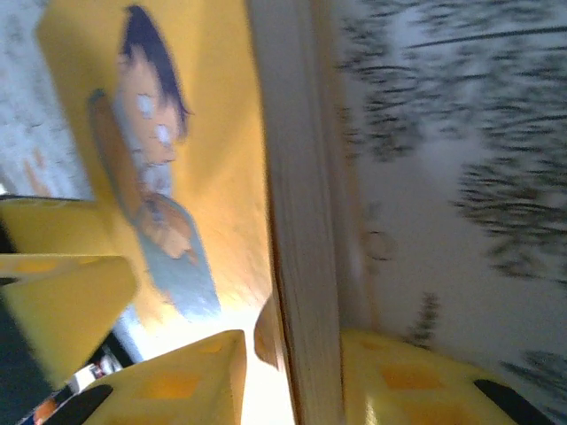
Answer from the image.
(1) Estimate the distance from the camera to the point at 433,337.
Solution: 7.4 cm
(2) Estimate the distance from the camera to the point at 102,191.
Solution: 17.4 cm
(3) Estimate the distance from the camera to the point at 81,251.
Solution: 18.2 cm
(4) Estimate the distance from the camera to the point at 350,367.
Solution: 7.4 cm
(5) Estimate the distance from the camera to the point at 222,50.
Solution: 8.0 cm
